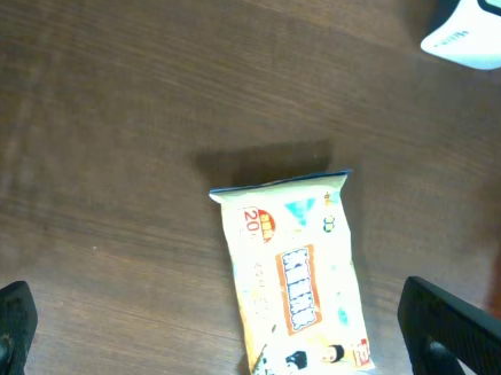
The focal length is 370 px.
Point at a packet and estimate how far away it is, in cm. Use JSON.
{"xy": [283, 219], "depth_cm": 34.7}
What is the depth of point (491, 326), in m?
0.070
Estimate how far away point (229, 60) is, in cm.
37.7
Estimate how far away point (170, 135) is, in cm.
37.4
